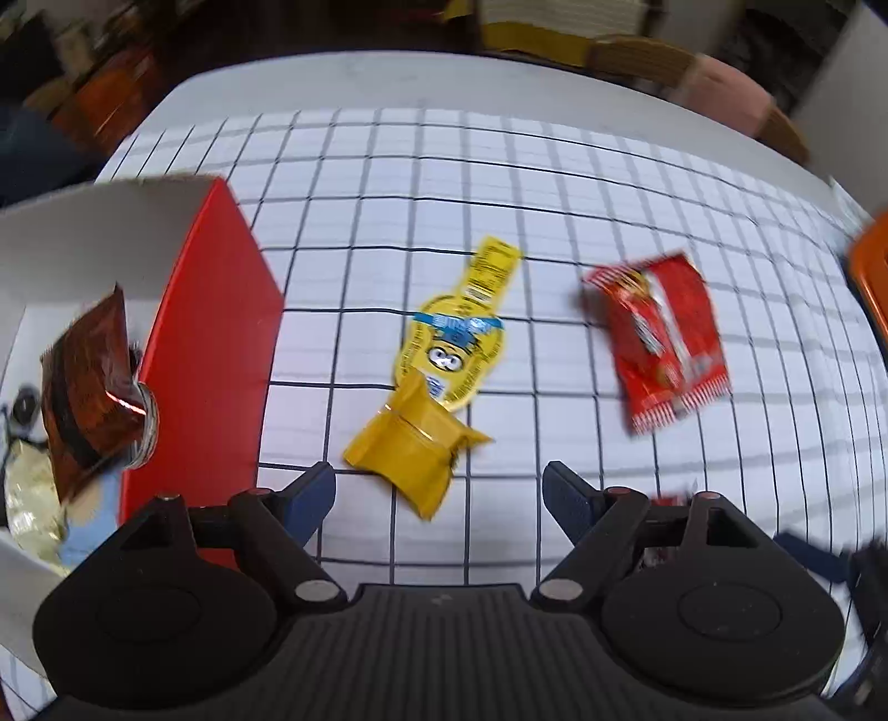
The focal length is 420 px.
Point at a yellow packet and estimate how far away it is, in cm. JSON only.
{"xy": [454, 336], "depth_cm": 22.9}
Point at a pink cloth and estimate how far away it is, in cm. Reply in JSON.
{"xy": [714, 89], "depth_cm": 43.7}
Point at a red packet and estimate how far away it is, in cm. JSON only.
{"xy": [664, 336], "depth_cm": 21.5}
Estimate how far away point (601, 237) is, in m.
0.277
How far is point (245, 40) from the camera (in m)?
1.575
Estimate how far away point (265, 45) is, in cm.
154.0
